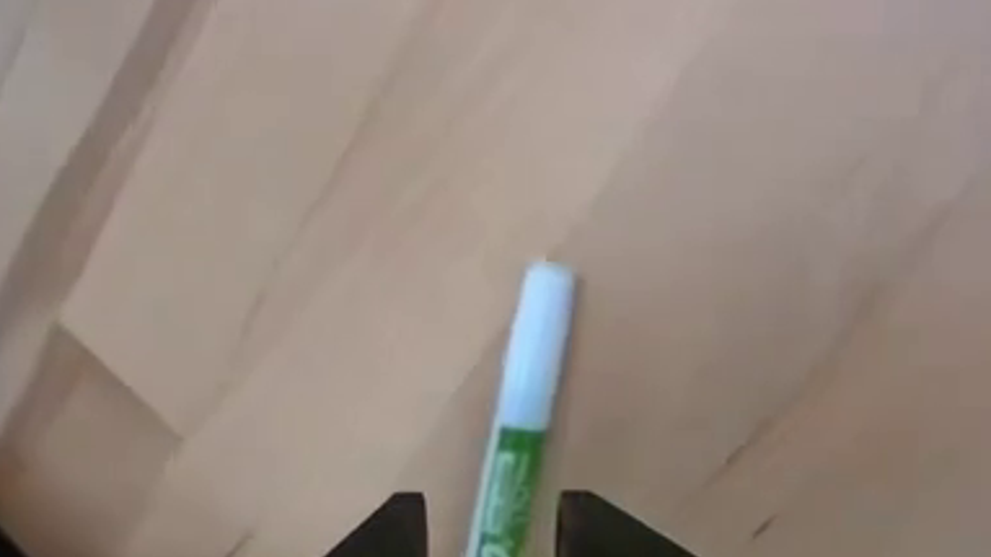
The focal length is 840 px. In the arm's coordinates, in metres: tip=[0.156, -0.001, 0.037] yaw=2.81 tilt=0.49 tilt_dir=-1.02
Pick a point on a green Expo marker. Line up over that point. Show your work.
Green Expo marker: pixel (539, 338)
Where the gripper would land: (548, 472)
Error right in the image ≈ -0.001 m
Error up in the image ≈ 0.025 m
Image right, in the arm's axes = (cos(yaw), sin(yaw)) = (cos(2.81), sin(2.81)) = (-0.946, 0.326)
Image up, in the arm's axes = (-sin(yaw), cos(yaw)) = (-0.326, -0.946)
Move = error right × image right + error up × image up = -0.001 × (-0.946, 0.326) + 0.025 × (-0.326, -0.946) = (-0.007, -0.024) m
Target = tip + move = (0.156, -0.001) + (-0.007, -0.024) = (0.149, -0.025) m
Length of the move = √((-0.007)² + (-0.024)²) = 0.025 m
Lined up to begin with (within 0.02 m)? 0.025 ≥ 0.02, so no
